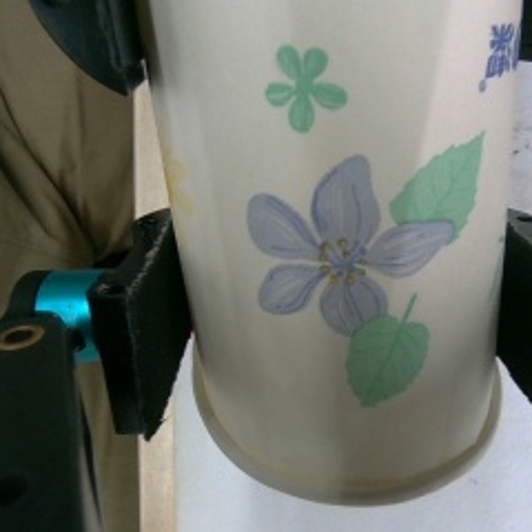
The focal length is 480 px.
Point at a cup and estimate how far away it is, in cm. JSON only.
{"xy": [335, 103], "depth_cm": 6.4}
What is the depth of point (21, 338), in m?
0.070
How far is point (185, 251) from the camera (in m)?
0.086
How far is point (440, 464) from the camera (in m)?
0.090
